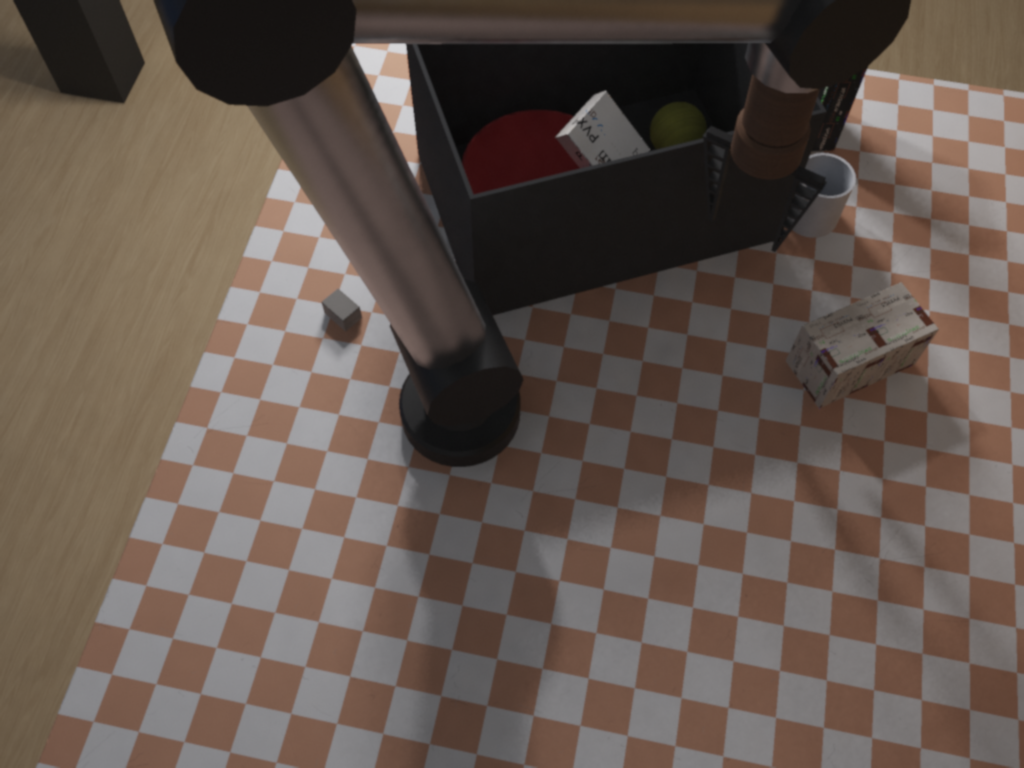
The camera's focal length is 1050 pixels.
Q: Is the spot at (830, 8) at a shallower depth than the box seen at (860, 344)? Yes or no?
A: Yes
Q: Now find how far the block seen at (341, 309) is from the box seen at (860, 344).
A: 22.4 inches or so.
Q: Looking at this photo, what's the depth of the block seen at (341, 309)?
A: Around 46.7 inches.
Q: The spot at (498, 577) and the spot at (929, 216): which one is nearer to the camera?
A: That's the spot at (498, 577).
